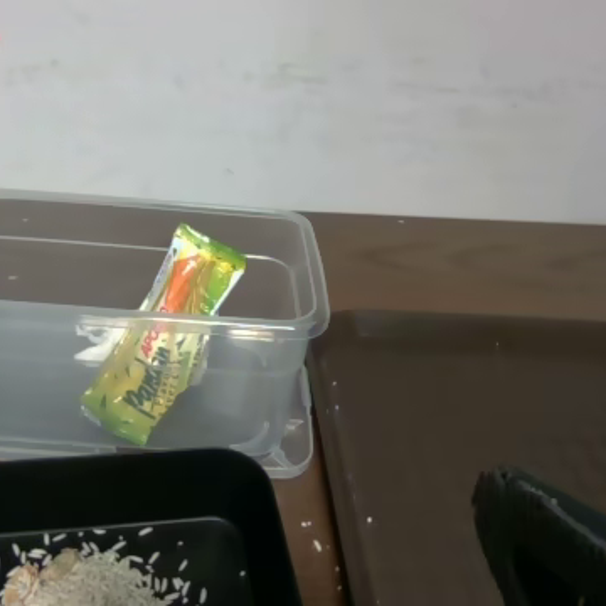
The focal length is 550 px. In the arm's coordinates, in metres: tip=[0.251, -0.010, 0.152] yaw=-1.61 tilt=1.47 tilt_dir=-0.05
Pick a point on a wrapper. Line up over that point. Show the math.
Wrapper: pixel (162, 344)
Where the gripper would land: below the picture
Offset right in the picture ≈ -0.023 m
Offset up in the picture ≈ 0.151 m
Picture right, in the arm's axes = (cos(yaw), sin(yaw)) = (cos(-1.61), sin(-1.61)) = (-0.039, -0.999)
Picture up, in the arm's axes = (-sin(yaw), cos(yaw)) = (0.999, -0.039)
Move = offset right · picture right + offset up · picture up = -0.023 · (-0.039, -0.999) + 0.151 · (0.999, -0.039) = (0.152, 0.017) m
New position = tip + move = (0.251, -0.010) + (0.152, 0.017) = (0.403, 0.007) m
Length of the move = √(0.152² + 0.017²) = 0.153 m
Lined up already (within 0.02 m)? 0.153 ≥ 0.02, so no
